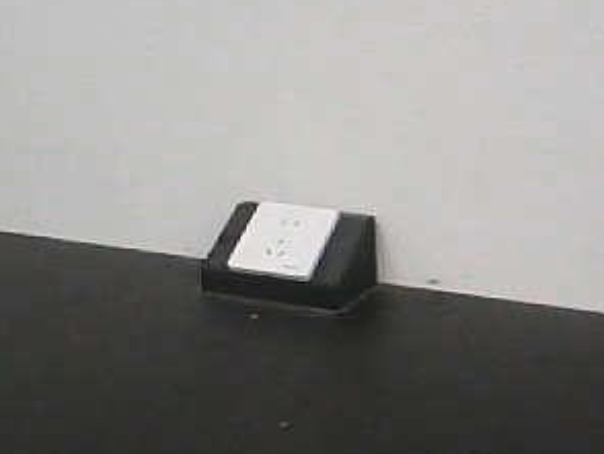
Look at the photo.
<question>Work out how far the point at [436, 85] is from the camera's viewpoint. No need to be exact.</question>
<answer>93cm</answer>
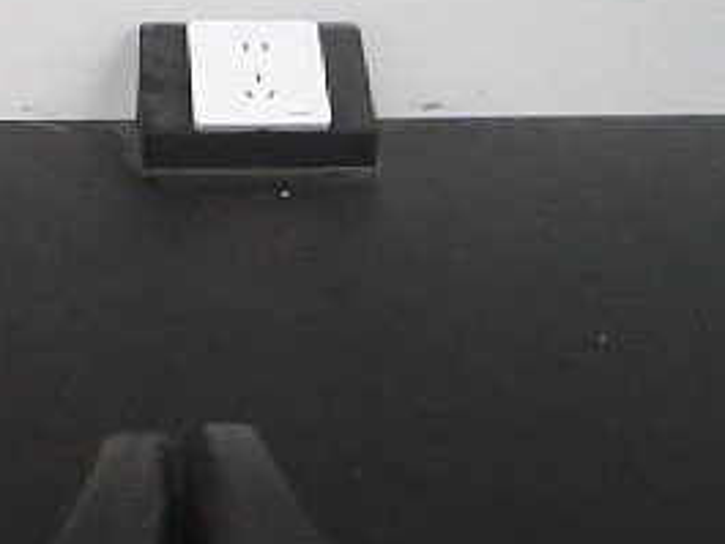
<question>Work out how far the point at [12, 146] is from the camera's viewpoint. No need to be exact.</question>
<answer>83cm</answer>
